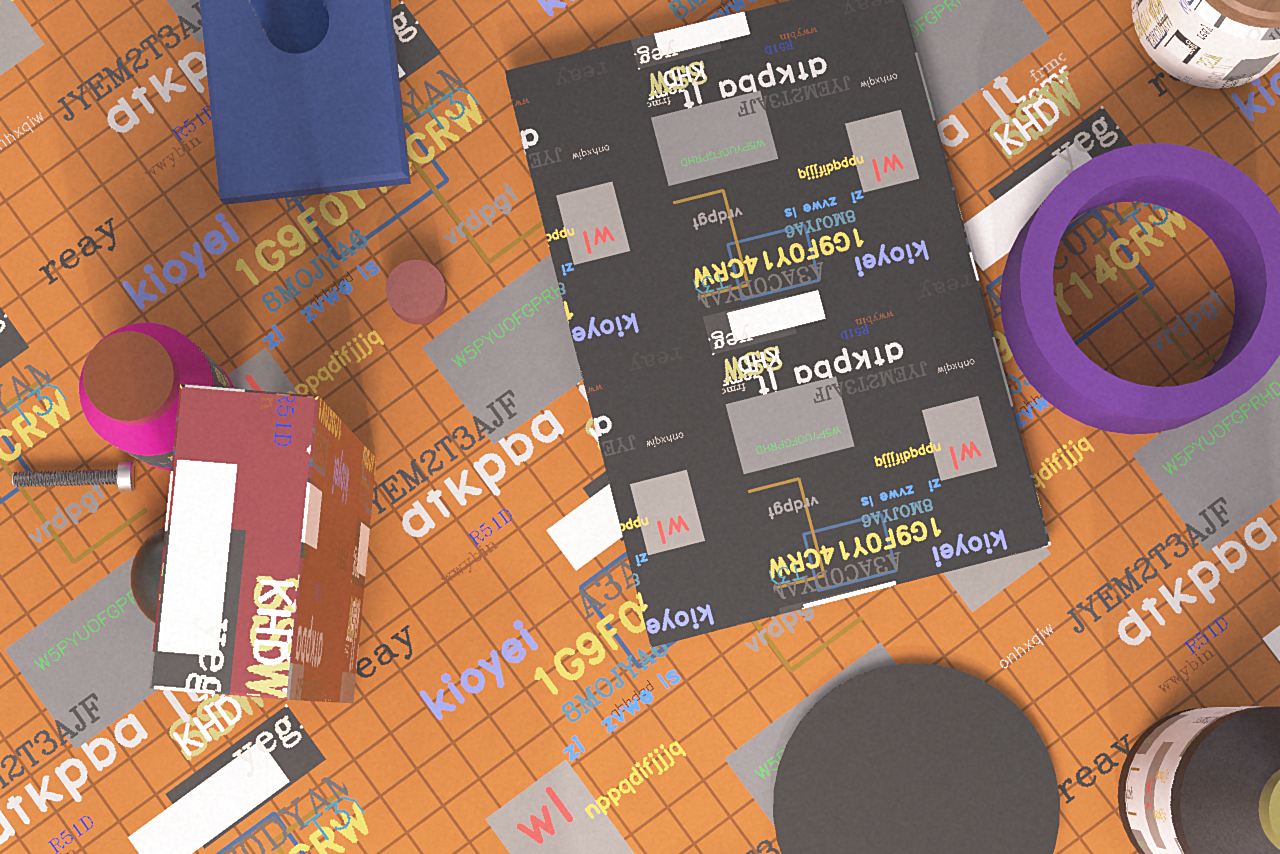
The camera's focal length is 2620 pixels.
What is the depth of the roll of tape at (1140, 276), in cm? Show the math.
Physical size ≈ 10.3 cm
Opposite edges: (1140, 144), (1140, 433)
Size in pixels = 433 − 144 = 289 px
Depth = focal length × physical size / size in pixels = 2620 × 10.3 / 289 = 93.4 cm
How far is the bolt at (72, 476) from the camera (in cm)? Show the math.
Physical size ≈ 4.6 cm
Opposite edges: (12, 476), (136, 476)
Size in pixels = 136 − 12 = 124 px
Depth = focal length × physical size / size in pixels = 2620 × 4.6 / 124 = 97.2 cm
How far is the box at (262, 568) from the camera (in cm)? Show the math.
Physical size ≈ 9.0 cm
Opposite edges: (251, 696), (279, 392)
Size in pixels = √((279 − 251)² + (696 − 392)²) = 305 px
Depth = focal length × physical size / size in pixels = 2620 × 9.0 / 305 = 77.3 cm
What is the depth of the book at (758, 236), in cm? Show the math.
Physical size ≈ 22.0 cm
Opposite edges: (704, 22), (850, 596)
Size in pixels = √((850 − 704)² + (596 − 22)²) = 592 px
Depth = focal length × physical size / size in pixels = 2620 × 22.0 / 592 = 97.4 cm
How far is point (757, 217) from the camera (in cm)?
96.4
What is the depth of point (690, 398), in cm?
95.7
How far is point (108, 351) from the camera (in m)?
0.87
